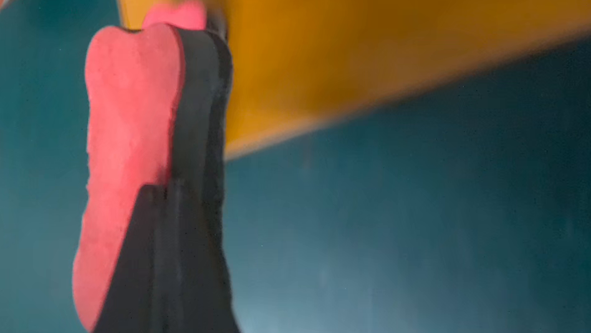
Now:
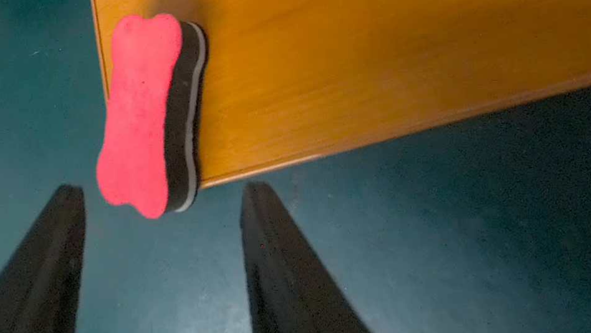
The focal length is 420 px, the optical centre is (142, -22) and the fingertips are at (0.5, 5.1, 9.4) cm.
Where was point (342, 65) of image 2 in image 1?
[342, 41]
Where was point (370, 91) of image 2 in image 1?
[366, 61]
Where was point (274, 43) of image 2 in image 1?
[284, 26]
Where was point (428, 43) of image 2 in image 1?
[414, 18]
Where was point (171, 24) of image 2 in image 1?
[195, 14]
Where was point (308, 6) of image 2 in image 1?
out of view
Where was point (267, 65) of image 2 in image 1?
[278, 44]
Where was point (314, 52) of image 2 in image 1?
[318, 31]
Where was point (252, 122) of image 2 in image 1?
[265, 92]
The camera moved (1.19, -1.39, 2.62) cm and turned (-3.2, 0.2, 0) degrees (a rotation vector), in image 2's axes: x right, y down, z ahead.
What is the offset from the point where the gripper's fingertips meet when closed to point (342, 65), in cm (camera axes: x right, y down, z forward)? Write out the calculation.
In image 1: (342, 41)
Lens distortion: small
Without the rotation = (342, 41) rotated by (3.2, -0.2, 0) degrees = (339, 17)
Shift in y = 17 − 65 = -48 px
Pixels from centre = 17 − (-22) = 39 px
Depth = (focal length × move down − pixels from centre × move ahead) / shift = (420 × (-1.39) − 39 × 2.62) / (-48) = (-583.8 − 102.18) / (-48) = -685.98 / (-48) = 14.3 cm
Right of the camera ≈ 6.8 cm
Down from the camera ≈ 2.8 cm
Offset = (right, down, depth) − fingertips = (6.8, 2.8, 14.3) − (0.5, 5.1, 9.4) = (6.3, -2.3, 4.9) cm
Would the fingertips close on that exact spot? no
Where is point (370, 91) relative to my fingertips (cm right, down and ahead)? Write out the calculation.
In image 1: (366, 61)
Lens distortion: small
Without the rotation = (366, 61) rotated by (3.2, -0.2, 0) degrees = (362, 37)
Shift in y = 37 − 91 = -54 px
Pixels from centre = 37 − (-22) = 59 px
Depth = (focal length × move down − pixels from centre × move ahead) / shift = (420 × (-1.39) − 59 × 2.62) / (-54) = (-583.8 − 154.58) / (-54) = -738.38 / (-54) = 13.7 cm
Right of the camera ≈ 7.4 cm
Down from the camera ≈ 3.4 cm
Offset = (right, down, depth) − fingertips = (7.4, 3.4, 13.7) − (0.5, 5.1, 9.4) = (6.9, -1.7, 4.3) cm
Would the fingertips close on that exact spot? no
